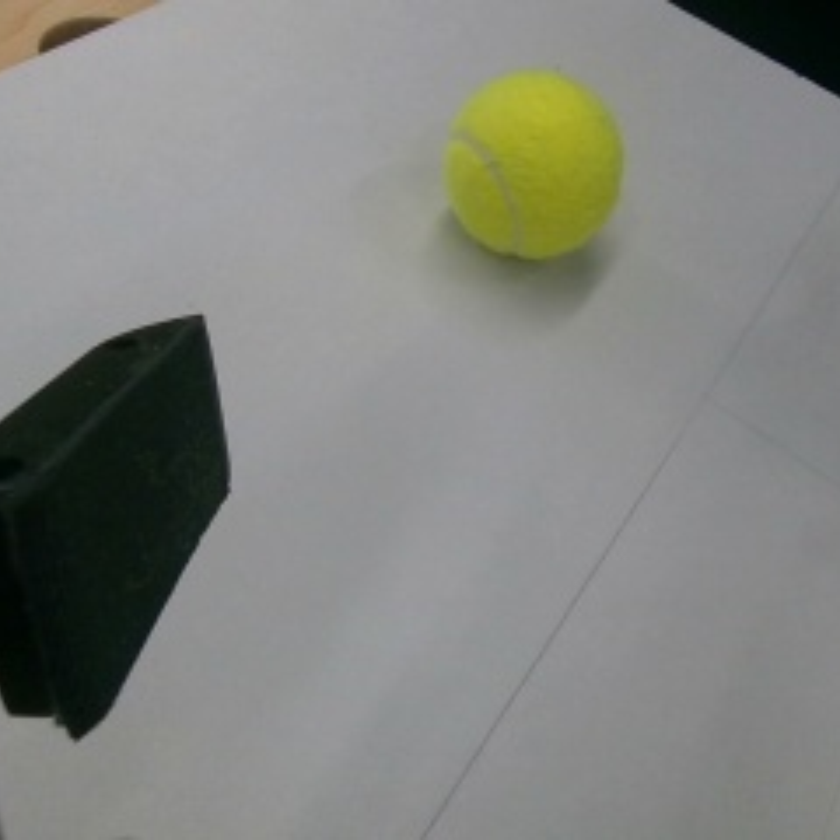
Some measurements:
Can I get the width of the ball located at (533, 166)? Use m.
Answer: Looks like 0.064 m.
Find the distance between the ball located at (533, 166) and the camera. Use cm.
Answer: Close to 25.6 cm.
